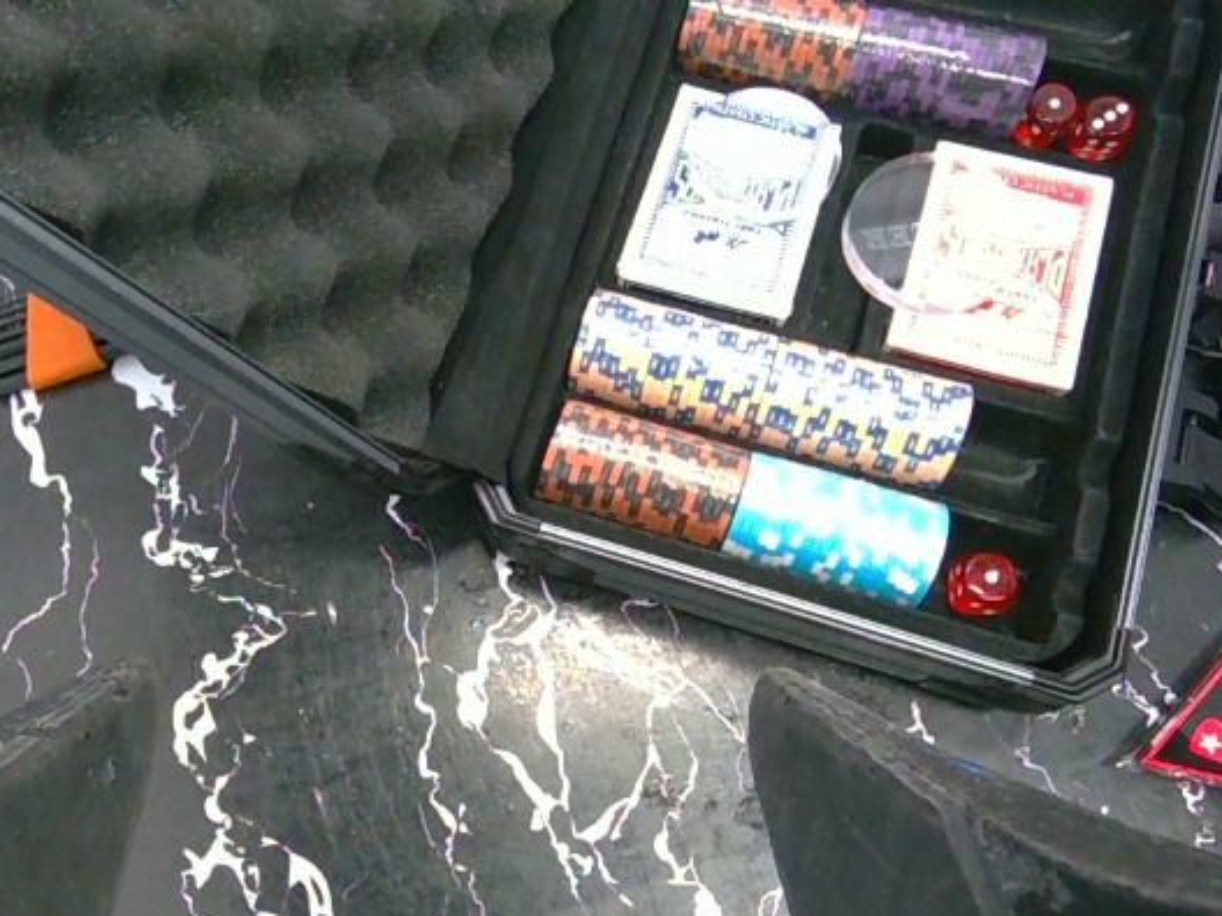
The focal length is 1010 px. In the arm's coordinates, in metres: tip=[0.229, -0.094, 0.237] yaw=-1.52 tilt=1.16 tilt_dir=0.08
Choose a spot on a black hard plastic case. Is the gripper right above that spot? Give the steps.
Black hard plastic case: at (1174, 418)
Going straight down, the gripper lands at: (504, 786)
Error right in the image ≈ 0.227 m
Error up in the image ≈ 0.116 m
Image right, in the arm's axes = (cos(yaw), sin(yaw)) = (cos(-1.52), sin(-1.52)) = (0.051, -0.999)
Image up, in the arm's axes = (-sin(yaw), cos(yaw)) = (0.999, 0.051)
Move = error right × image right + error up × image up = 0.227 × (0.051, -0.999) + 0.116 × (0.999, 0.051) = (0.127, -0.221) m
New position = tip + move = (0.229, -0.094) + (0.127, -0.221) = (0.356, -0.315) m
Distance to move = √(0.127² + (-0.221)²) = 0.255 m
Lined up (within 0.02 m)? 0.255 ≥ 0.02, so no
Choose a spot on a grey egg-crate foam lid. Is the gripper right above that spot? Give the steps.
Grey egg-crate foam lid: at (253, 140)
Going straight down, the gripper lands at: (504, 786)
Error right in the image ≈ -0.066 m
Error up in the image ≈ 0.176 m
Image right, in the arm's axes = (cos(yaw), sin(yaw)) = (cos(-1.52), sin(-1.52)) = (0.051, -0.999)
Image up, in the arm's axes = (-sin(yaw), cos(yaw)) = (0.999, 0.051)
Move = error right × image right + error up × image up = -0.066 × (0.051, -0.999) + 0.176 × (0.999, 0.051) = (0.172, 0.075) m
New position = tip + move = (0.229, -0.094) + (0.172, 0.075) = (0.401, -0.019) m
Distance to move = √(0.172² + 0.075²) = 0.188 m
Lined up (within 0.02 m)? 0.188 ≥ 0.02, so no
